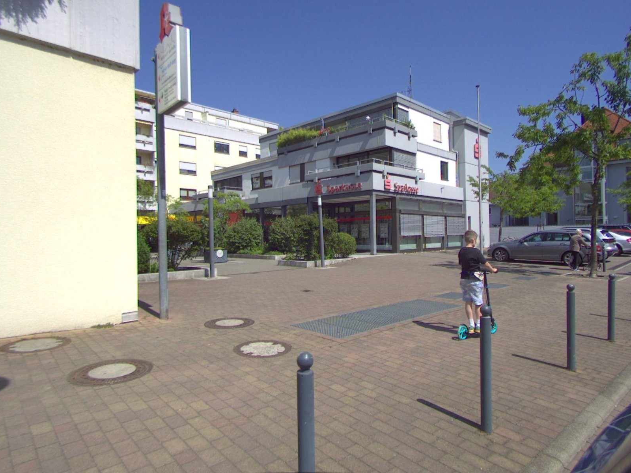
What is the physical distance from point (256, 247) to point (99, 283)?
64.0 ft

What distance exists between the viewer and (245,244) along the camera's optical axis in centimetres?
2645

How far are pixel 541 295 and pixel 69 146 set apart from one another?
972 cm

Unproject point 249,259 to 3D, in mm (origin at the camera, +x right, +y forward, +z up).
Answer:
(-3966, 23507, -1343)

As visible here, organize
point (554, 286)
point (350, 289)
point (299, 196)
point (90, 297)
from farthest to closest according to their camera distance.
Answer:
point (299, 196) → point (554, 286) → point (350, 289) → point (90, 297)

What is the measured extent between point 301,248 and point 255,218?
10396 millimetres

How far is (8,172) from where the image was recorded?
16.5 feet

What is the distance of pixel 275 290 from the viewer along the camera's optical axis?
31.0 feet

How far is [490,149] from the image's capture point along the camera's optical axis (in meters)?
32.0

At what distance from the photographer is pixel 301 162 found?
28180 mm

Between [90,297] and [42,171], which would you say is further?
[90,297]

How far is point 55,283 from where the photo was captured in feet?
17.7

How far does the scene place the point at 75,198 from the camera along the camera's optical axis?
5.58 metres

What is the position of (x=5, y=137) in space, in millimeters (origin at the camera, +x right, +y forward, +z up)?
(-4056, 5005, 1251)

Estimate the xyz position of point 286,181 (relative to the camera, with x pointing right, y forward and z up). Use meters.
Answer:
(-2.22, 29.35, 4.01)

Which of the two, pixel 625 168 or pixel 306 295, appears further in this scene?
pixel 625 168

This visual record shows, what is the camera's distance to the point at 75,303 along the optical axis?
219 inches

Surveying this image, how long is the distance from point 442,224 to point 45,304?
972 inches

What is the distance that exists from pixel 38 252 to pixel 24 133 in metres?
1.55

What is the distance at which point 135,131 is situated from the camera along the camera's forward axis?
242 inches

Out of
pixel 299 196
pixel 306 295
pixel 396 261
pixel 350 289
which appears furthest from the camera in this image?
pixel 299 196

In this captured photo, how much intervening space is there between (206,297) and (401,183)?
17.0 m
